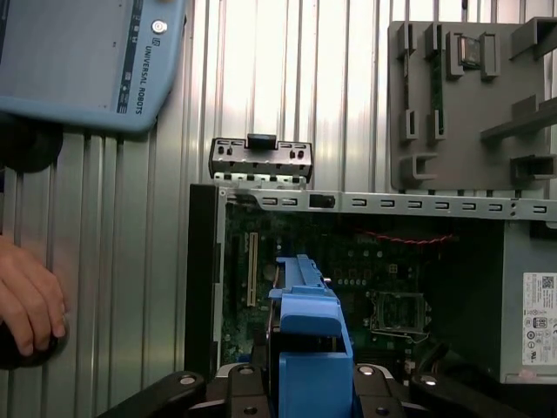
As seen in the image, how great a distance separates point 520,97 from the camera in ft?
1.458

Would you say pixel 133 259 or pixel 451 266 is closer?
pixel 451 266

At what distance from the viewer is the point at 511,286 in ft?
0.943

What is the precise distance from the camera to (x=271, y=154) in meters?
0.305

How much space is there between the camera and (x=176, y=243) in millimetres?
426

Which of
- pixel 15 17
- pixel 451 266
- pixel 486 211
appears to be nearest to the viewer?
pixel 486 211

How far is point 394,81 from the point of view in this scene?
1.439ft

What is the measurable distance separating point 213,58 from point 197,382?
41.4 centimetres

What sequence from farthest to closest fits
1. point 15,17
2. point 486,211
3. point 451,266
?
point 15,17, point 451,266, point 486,211

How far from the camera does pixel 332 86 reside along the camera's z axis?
43.8cm

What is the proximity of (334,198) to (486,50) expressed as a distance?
13.51 inches

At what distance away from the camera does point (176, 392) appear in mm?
95

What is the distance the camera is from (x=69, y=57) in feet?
1.298

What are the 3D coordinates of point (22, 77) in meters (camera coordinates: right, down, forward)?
(-0.296, -0.157, 0.392)

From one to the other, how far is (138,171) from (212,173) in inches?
6.49

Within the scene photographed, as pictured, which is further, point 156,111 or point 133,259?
point 133,259

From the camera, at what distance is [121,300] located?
1.390 ft

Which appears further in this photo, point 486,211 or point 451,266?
point 451,266

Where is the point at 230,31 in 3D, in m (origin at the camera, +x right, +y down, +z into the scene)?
(-0.061, -0.230, 0.432)

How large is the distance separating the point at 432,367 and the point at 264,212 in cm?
27.7

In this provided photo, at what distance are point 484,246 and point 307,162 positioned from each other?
17.9 centimetres

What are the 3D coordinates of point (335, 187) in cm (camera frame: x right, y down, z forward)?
(7.2, -3.3, 43.6)

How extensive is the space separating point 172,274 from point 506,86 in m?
0.493
